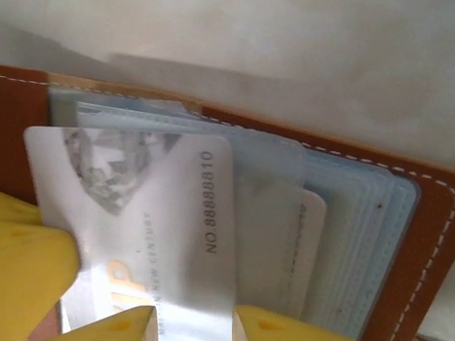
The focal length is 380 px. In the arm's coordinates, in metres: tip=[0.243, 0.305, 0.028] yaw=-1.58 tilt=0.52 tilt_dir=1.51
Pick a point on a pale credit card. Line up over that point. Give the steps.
Pale credit card: pixel (165, 205)
Spot straight below the gripper: (205, 310)
Gap right in the image ≈ -0.010 m
Gap up in the image ≈ 0.028 m
Image right, in the arm's axes = (cos(yaw), sin(yaw)) = (cos(-1.58), sin(-1.58)) = (-0.009, -1.000)
Image up, in the arm's axes = (-sin(yaw), cos(yaw)) = (1.000, -0.009)
Move = gap right * image right + gap up * image up = -0.010 * (-0.009, -1.000) + 0.028 * (1.000, -0.009) = (0.028, 0.010) m
Goal = tip + move = (0.243, 0.305) + (0.028, 0.010) = (0.271, 0.315) m
Length of the move = sqrt(0.028^2 + 0.010^2) = 0.030 m
Lined up already (within 0.02 m)? 0.030 >= 0.02, so no
